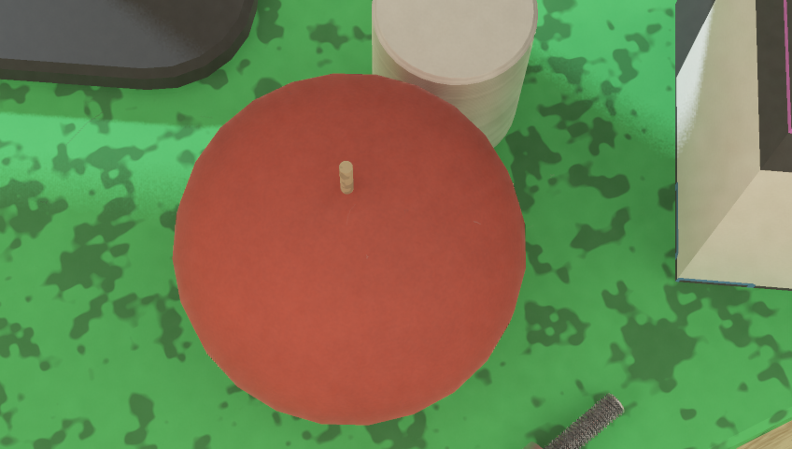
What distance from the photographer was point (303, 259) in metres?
0.230

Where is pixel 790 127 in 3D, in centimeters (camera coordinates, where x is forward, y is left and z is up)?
(21.7, -7.0, 1.7)

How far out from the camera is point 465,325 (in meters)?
0.240

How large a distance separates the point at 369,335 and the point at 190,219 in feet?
0.147

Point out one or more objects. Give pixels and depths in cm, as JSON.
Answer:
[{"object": "cylinder", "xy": [459, 53], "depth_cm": 26.9}]

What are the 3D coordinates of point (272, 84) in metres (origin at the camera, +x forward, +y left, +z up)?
(0.317, 0.032, 0.036)

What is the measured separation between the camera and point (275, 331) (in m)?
0.234

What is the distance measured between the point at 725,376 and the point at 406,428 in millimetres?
78

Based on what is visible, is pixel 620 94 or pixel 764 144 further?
pixel 620 94

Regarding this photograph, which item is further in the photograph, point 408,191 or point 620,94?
point 620,94

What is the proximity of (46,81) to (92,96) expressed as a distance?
0.012 m

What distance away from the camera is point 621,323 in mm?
297

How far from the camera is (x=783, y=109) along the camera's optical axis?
22.2 centimetres

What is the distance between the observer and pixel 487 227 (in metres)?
0.241

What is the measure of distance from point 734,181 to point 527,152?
7.1cm

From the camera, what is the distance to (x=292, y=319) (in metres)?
0.231

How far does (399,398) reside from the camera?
24.4cm

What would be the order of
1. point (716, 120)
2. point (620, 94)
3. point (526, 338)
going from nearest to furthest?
point (716, 120) < point (526, 338) < point (620, 94)
